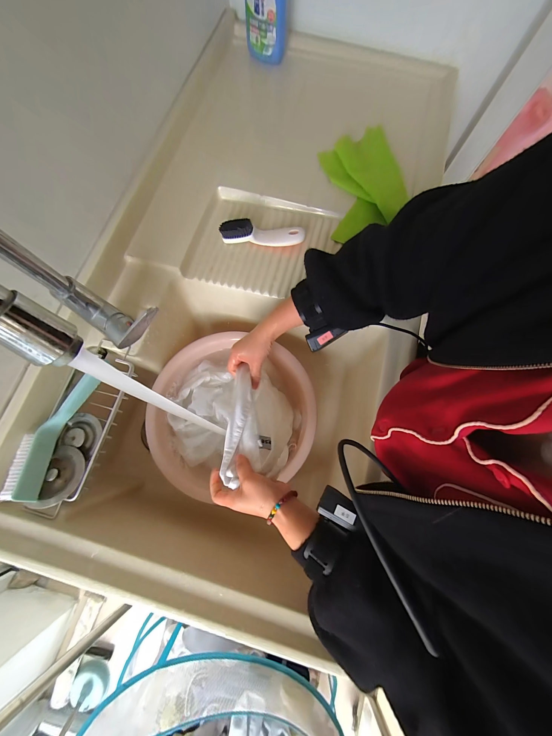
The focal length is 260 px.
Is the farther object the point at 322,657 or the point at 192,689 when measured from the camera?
the point at 192,689

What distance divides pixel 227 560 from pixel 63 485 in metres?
0.28

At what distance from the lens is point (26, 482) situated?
363 millimetres

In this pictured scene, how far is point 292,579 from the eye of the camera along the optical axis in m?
0.40

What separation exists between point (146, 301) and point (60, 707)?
1.65 metres

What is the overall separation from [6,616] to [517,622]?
154.6 centimetres

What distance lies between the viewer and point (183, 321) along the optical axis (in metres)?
0.59

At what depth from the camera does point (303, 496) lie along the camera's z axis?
596mm

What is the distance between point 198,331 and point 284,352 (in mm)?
261

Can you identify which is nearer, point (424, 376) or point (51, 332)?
point (51, 332)

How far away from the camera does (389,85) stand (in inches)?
26.63

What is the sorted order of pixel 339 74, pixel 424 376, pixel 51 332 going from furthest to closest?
pixel 339 74
pixel 424 376
pixel 51 332

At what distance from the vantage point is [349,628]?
256 mm

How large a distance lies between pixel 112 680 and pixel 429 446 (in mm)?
1667

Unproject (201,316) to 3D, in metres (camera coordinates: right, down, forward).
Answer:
(-0.187, -0.128, 0.638)

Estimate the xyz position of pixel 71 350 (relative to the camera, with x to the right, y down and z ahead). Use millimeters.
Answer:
(-128, -11, 160)

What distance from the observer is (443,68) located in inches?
25.26

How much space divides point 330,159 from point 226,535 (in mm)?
811

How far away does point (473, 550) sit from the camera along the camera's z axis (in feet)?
0.59

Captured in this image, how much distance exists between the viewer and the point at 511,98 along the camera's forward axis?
2.196ft

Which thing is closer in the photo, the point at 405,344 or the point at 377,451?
the point at 377,451

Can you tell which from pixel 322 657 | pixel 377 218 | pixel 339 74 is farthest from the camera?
pixel 339 74

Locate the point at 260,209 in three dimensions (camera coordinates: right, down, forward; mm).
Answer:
(-33, -342, 550)
